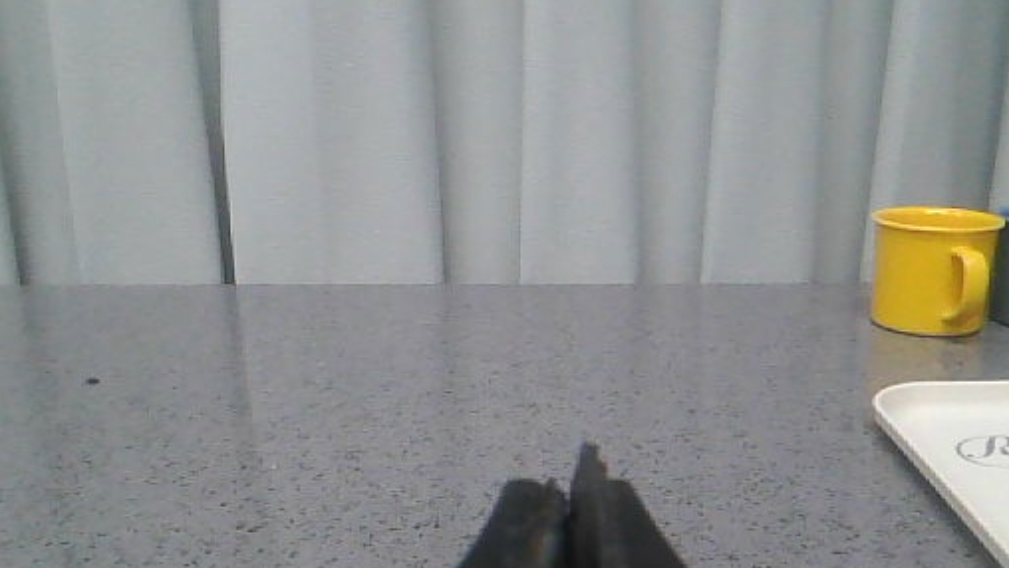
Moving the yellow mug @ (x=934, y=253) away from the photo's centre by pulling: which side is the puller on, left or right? right
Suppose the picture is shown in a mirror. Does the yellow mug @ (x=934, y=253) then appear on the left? yes
